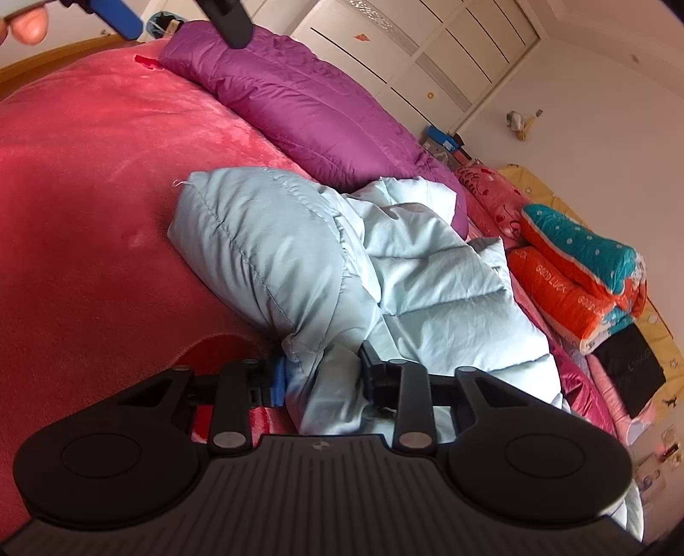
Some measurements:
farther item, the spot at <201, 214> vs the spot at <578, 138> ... the spot at <578, 138>
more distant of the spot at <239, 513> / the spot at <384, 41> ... the spot at <384, 41>
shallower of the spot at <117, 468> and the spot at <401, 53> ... the spot at <117, 468>
